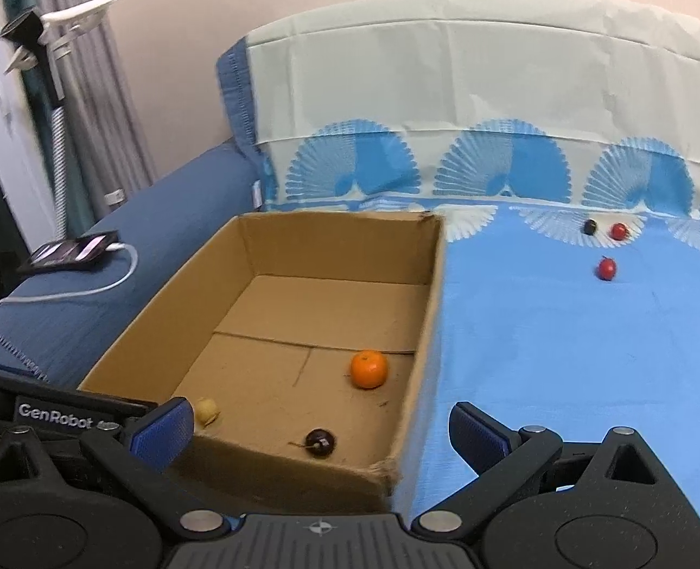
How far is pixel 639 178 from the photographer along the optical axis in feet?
2.078

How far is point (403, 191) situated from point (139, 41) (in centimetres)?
88.3

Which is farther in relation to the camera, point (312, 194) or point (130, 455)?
point (312, 194)

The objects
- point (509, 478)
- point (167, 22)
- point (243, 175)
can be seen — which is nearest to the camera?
point (509, 478)

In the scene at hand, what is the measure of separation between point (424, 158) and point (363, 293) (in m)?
0.346

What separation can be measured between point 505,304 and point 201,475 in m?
0.421

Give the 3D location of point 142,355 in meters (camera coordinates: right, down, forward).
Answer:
(-0.212, 0.071, 0.373)

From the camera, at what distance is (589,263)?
0.559 meters

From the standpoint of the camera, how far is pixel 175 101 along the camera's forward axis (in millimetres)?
998

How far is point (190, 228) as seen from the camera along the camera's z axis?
1.943ft

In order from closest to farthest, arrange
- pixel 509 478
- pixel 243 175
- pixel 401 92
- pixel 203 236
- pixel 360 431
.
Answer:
1. pixel 509 478
2. pixel 360 431
3. pixel 203 236
4. pixel 401 92
5. pixel 243 175

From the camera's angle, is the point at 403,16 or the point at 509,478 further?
the point at 403,16

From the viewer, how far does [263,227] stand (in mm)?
551

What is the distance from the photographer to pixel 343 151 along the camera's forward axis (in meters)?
0.769

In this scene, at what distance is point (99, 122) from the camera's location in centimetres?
88.2

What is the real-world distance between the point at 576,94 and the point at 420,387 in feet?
2.191

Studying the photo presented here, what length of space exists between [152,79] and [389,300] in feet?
3.233

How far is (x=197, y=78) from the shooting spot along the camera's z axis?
0.948 m

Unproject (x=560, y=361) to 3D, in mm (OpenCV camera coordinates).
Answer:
(244, 85, 417)

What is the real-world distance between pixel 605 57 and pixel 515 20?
186 millimetres

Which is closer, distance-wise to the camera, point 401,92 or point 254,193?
point 401,92

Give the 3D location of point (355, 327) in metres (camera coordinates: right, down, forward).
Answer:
(0.006, 0.051, 0.484)

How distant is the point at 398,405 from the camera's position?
14.85 inches
